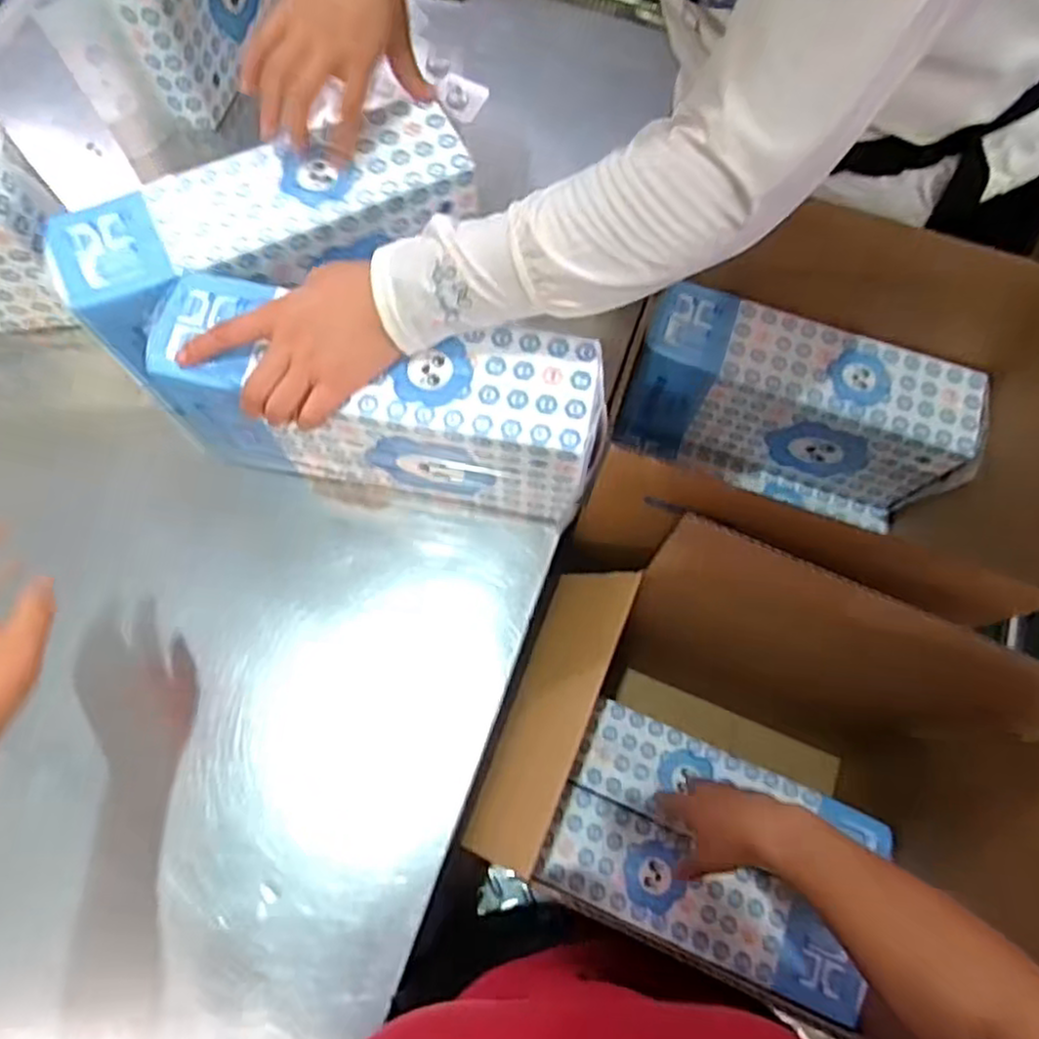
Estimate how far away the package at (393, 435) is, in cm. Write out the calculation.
Edge pixels: (144, 357), (604, 438)
Actual size ≈ 37.1 cm
Apparent size = √((604 - 144)² + (438 - 357)²) = 467 px
Focal length ≈ 720 px
Depth = focal length × actual size / apparent size = 720 × 37.1 / 467 = 57.2 cm
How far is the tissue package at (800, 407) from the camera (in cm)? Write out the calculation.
Edge pixels: (637, 362), (974, 468)
Actual size ≈ 36.9 cm
Apparent size = √((974 - 637)² + (468 - 362)²) = 353 px
Depth = focal length × actual size / apparent size = 720 × 36.9 / 353 = 75.3 cm
